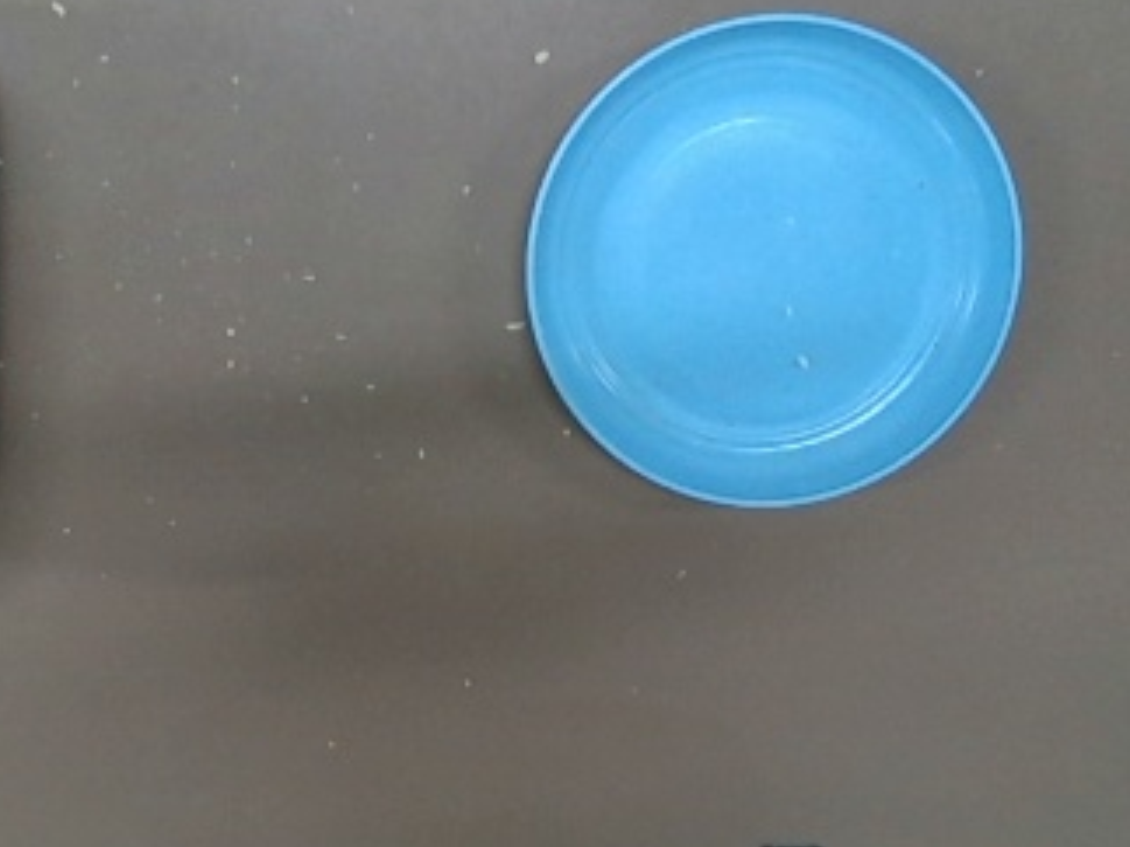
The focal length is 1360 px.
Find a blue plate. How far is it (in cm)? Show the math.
Pixel: (774, 225)
Edge pixels: (774, 15), (774, 505)
Span in the image = 505 - 15 = 490 px
True span ~ 20.0 cm
Depth = focal length * true span / span in the image = 1360 * 20.0 / 490 = 55.5 cm
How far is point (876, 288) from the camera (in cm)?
55.9
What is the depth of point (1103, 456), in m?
0.582
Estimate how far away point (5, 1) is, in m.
0.548
